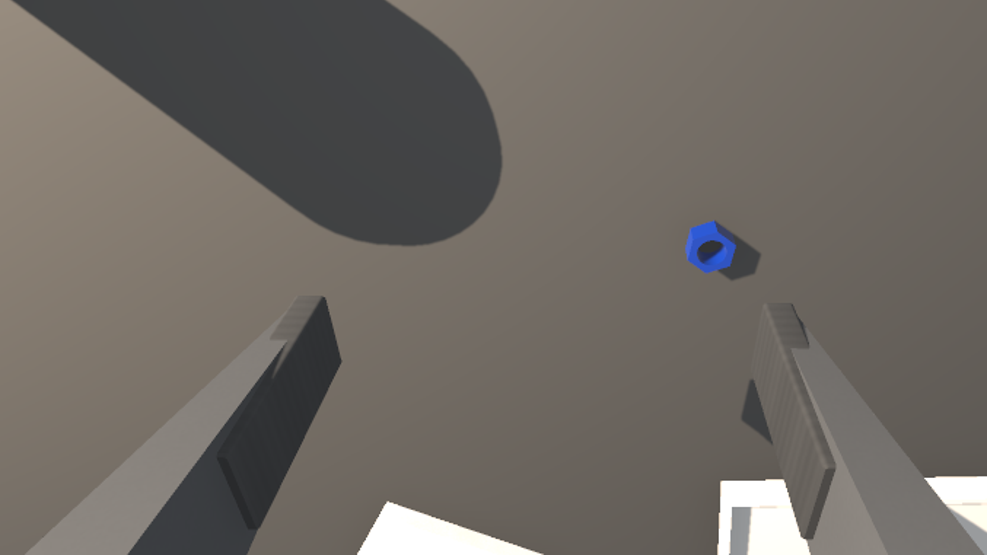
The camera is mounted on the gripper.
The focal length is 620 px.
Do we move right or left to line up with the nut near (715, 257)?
right
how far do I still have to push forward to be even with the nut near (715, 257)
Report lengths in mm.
85 mm
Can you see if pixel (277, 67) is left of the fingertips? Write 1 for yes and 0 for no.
1
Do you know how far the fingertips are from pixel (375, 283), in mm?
132 mm
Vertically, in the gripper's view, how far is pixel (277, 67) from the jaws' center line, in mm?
33 mm up
